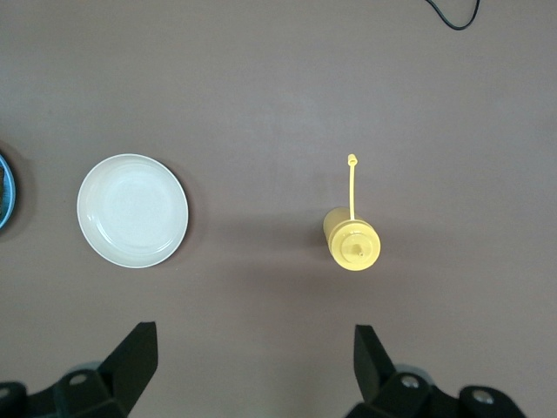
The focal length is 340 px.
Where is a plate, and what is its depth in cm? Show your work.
Location: (132, 204)
Edge pixels: (132, 154), (132, 267)
Apparent size = 267 - 154 = 113 px
True size ≈ 19.9 cm
Distance from the camera = focal length * true size / apparent size = 340 * 19.9 / 113 = 59.9 cm
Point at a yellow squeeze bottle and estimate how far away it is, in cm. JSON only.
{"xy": [354, 244], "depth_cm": 41.1}
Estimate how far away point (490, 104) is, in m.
0.540
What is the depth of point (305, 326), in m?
0.607
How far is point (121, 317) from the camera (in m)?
0.628
